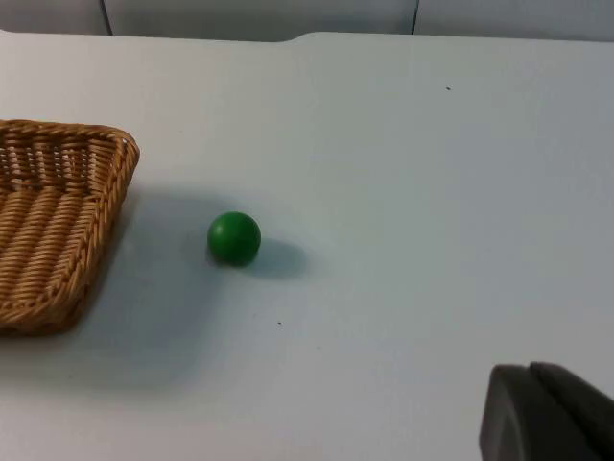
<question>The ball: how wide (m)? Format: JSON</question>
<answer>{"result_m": 0.044}</answer>
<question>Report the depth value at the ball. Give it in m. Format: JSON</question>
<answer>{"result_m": 0.466}</answer>
